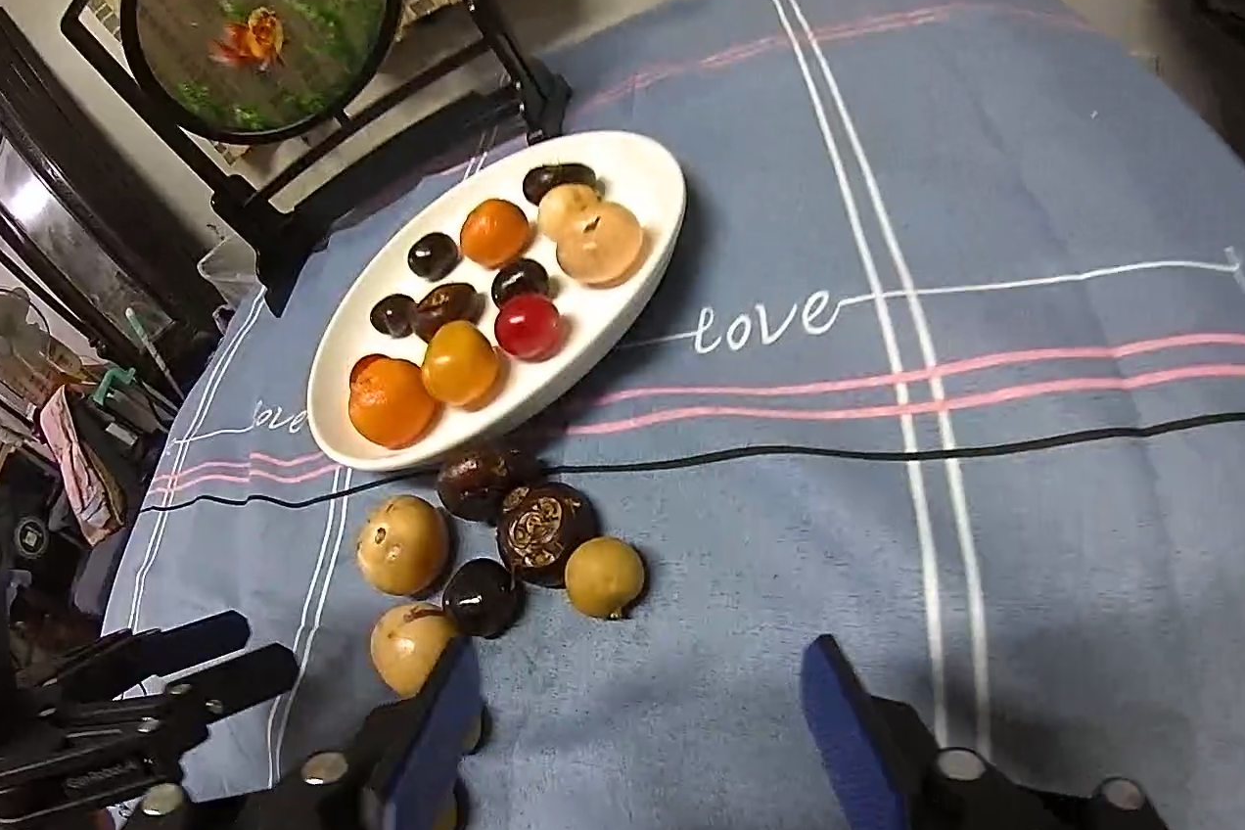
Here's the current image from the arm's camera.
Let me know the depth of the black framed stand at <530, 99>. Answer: 403 mm
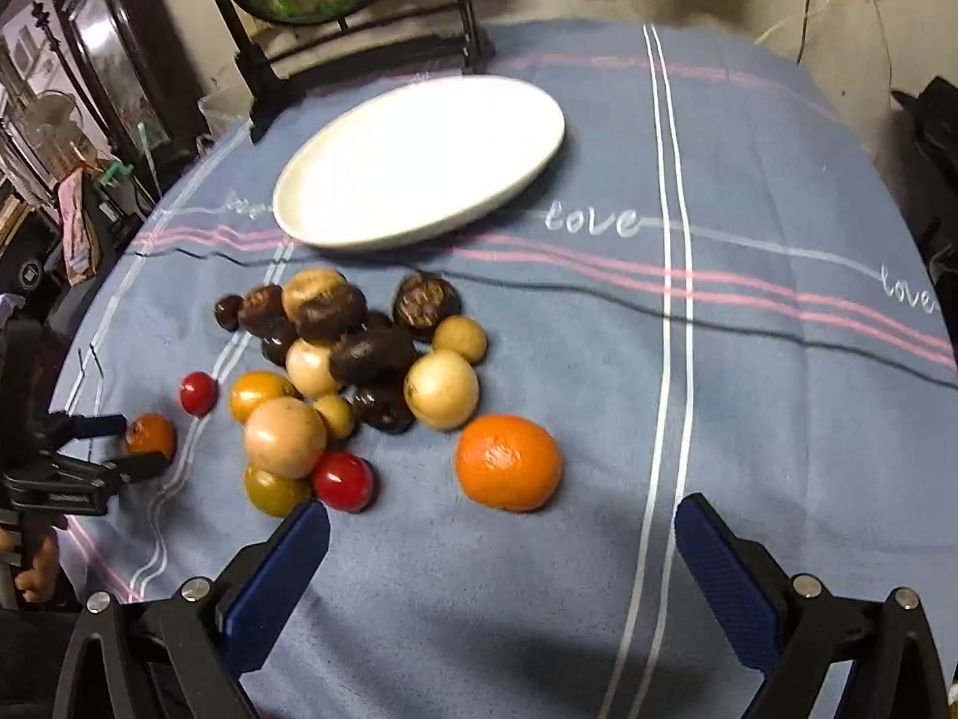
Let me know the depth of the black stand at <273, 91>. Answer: 456 mm
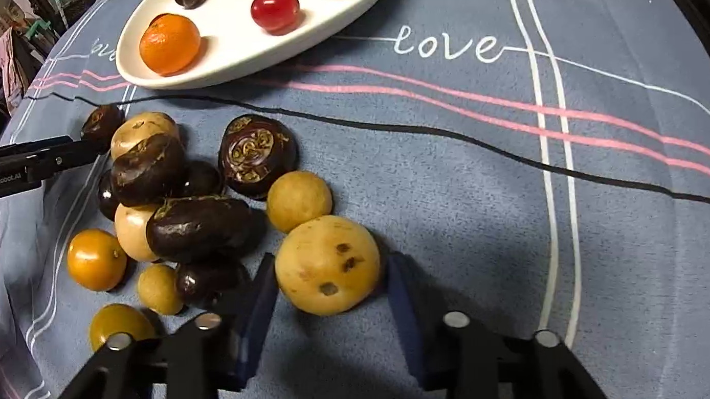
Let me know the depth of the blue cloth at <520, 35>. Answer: 152 mm
